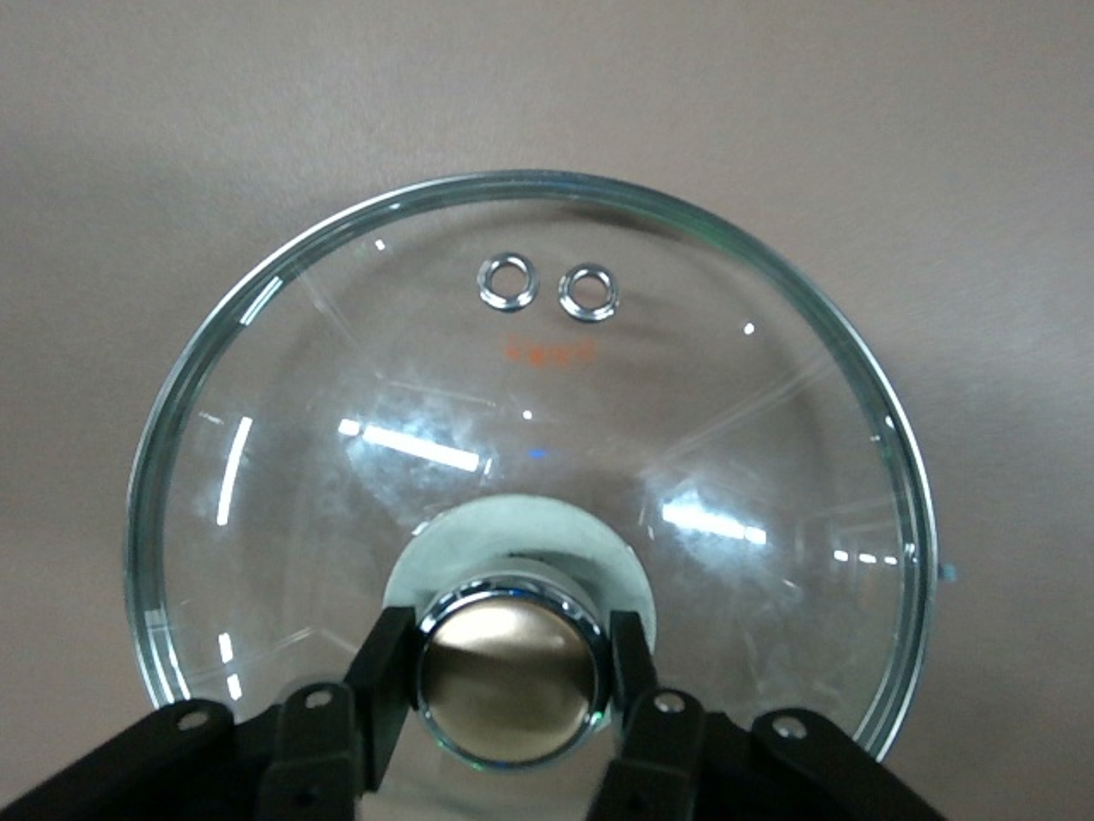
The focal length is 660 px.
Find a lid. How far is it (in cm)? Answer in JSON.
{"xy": [575, 354], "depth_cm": 21.6}
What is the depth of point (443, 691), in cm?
13.6
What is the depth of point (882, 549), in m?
0.209
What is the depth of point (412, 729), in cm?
24.0
